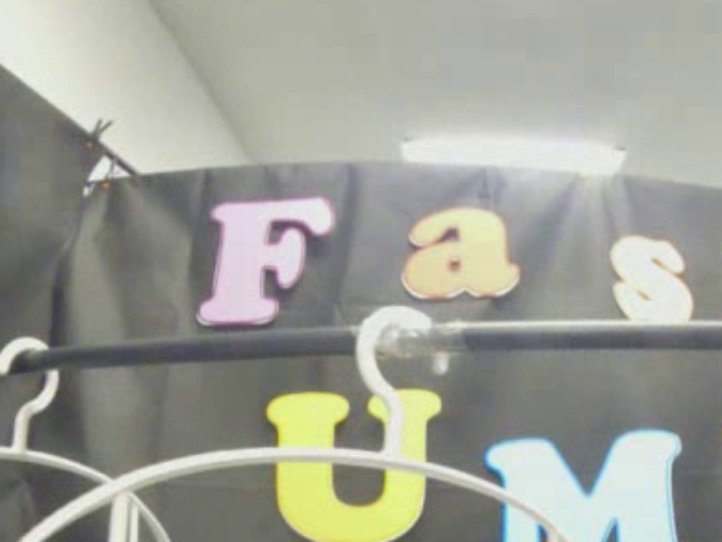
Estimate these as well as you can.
(1) Give an estimate of the distance between the surface at (670, 229) and the rail located at (689, 338).
A: 0.6 feet B: 1.4 feet C: 3.0 feet
Solution: C: 3.0 feet
(2) Give an estimate of the distance between the surface at (244, 318) and the surface at (242, 270).
A: 0.8 feet B: 0.1 feet C: 0.2 feet D: 0.4 feet
Solution: D: 0.4 feet
(3) Give an estimate of the distance between the surface at (550, 271) and the surface at (470, 273).
A: 0.9 feet B: 0.2 feet C: 0.5 feet D: 0.3 feet
Solution: C: 0.5 feet
(4) Give an estimate of the distance between the surface at (552, 199) and the surface at (51, 180).
A: 3.8 feet B: 1.0 feet C: 7.5 feet D: 1.9 feet
Solution: A: 3.8 feet
(5) Say the depth of the rail located at (689, 338).
A: 1.0 feet B: 0.6 feet
Solution: A: 1.0 feet
